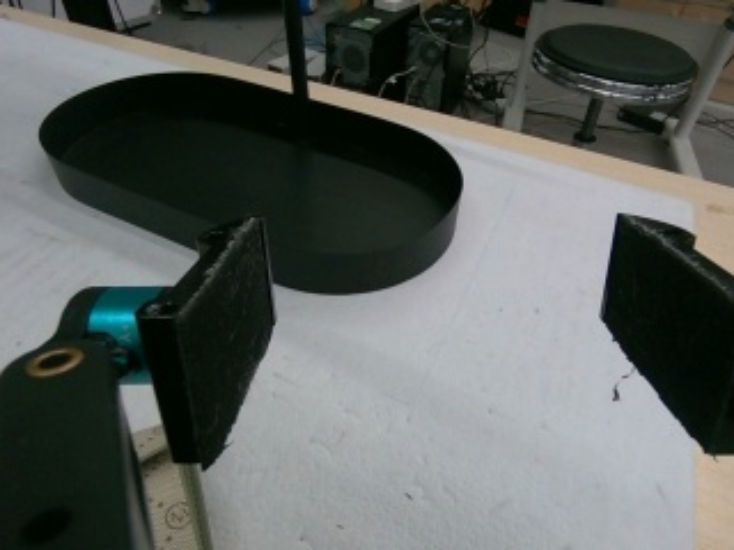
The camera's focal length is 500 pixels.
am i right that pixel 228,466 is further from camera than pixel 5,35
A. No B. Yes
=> A
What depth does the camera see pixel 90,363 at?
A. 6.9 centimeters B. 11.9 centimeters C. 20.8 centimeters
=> A
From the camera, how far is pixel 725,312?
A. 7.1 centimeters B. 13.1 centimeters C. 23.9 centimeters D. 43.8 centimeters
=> A
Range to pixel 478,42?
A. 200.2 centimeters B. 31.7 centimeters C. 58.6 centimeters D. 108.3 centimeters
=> A
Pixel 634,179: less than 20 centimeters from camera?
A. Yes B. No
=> B
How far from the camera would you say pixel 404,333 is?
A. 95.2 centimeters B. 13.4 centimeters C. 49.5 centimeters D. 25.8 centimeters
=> D
